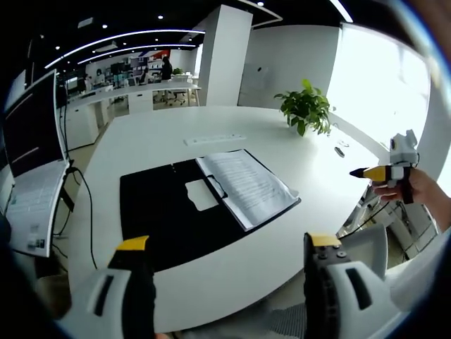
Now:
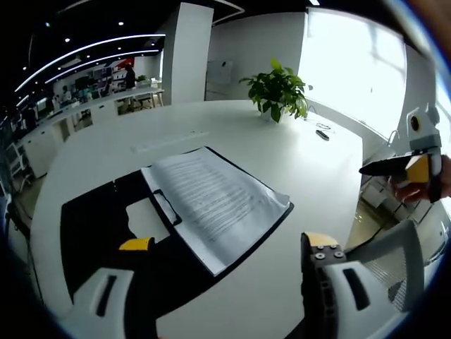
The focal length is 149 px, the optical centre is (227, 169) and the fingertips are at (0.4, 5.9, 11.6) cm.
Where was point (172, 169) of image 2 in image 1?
[221, 162]
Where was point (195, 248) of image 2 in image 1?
[236, 212]
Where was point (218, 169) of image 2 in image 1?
[252, 167]
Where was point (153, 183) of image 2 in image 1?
[207, 170]
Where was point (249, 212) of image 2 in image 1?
[270, 197]
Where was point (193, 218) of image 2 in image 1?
[235, 195]
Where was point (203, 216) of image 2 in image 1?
[242, 194]
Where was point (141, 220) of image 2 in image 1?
[197, 193]
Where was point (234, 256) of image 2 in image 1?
[258, 221]
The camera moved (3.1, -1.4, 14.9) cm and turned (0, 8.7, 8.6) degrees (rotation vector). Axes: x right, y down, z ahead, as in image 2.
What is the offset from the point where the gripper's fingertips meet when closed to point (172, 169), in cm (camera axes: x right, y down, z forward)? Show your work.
Match in image 1: (221, 162)
Lens distortion: too large to triangulate
Estimated depth ≈ 33.8 cm
Right of the camera ≈ -13.2 cm
Down from the camera ≈ 0.1 cm
Offset = (right, down, depth) - fingertips = (-13.2, 0.1, 33.8) - (0.4, 5.9, 11.6) = (-13.6, -5.8, 22.2) cm
Would the fingertips close on that exact spot? no
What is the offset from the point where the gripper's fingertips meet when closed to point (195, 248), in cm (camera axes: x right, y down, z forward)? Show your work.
Match in image 1: (236, 212)
Lens distortion: too large to triangulate
Estimated depth ≈ 19.8 cm
Right of the camera ≈ -4.8 cm
Down from the camera ≈ 11.9 cm
Offset = (right, down, depth) - fingertips = (-4.8, 11.9, 19.8) - (0.4, 5.9, 11.6) = (-5.2, 6.0, 8.2) cm
Would the fingertips close on that exact spot? no
